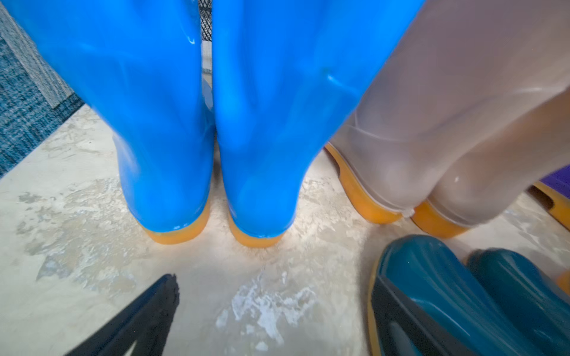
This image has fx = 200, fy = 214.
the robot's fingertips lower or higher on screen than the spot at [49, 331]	higher
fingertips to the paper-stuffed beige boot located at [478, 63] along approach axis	5.7cm
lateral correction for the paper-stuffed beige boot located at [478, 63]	right 10.8cm
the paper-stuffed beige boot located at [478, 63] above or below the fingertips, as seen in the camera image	above
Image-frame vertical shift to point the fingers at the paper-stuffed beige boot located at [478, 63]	up
